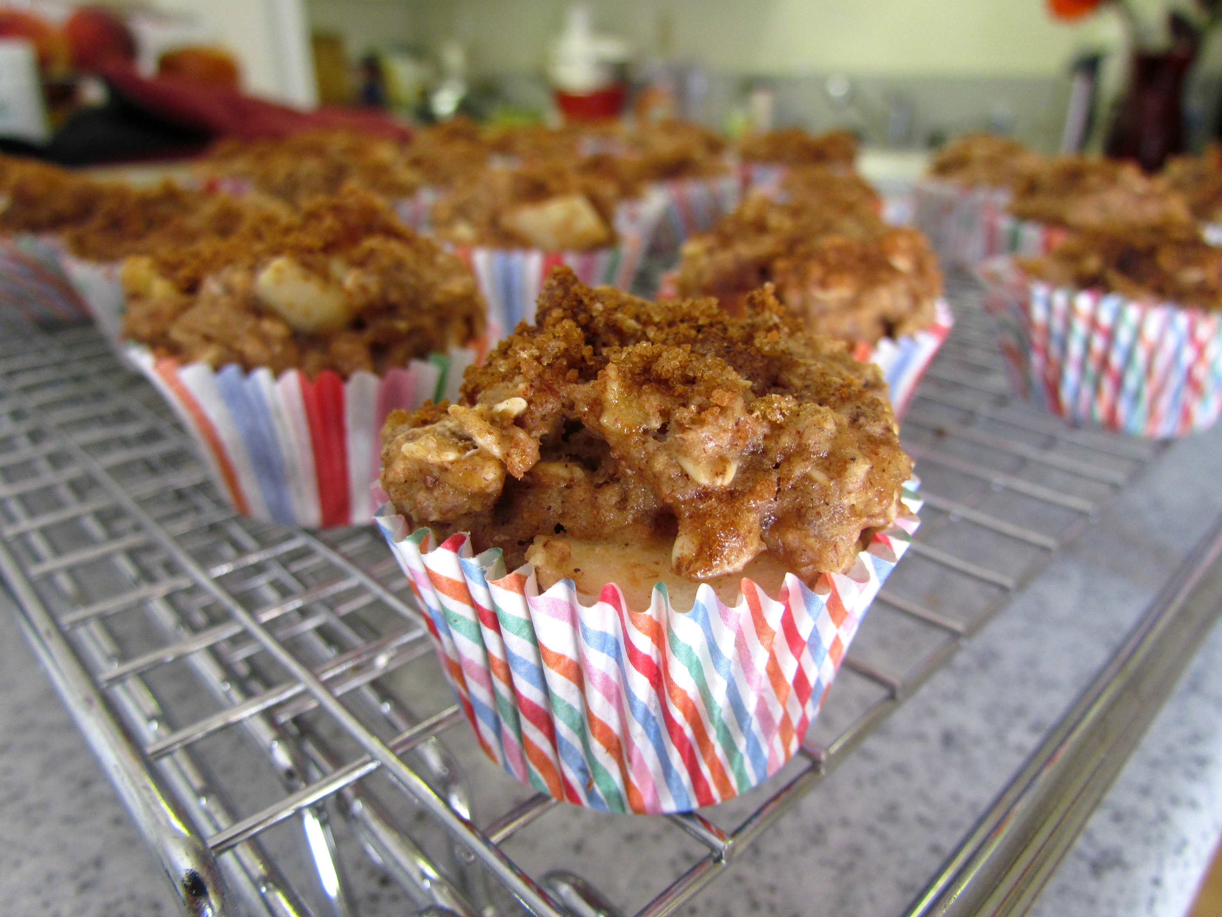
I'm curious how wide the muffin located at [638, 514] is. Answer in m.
approx. 0.070 m

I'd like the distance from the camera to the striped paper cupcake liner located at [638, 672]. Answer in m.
approx. 0.141 m

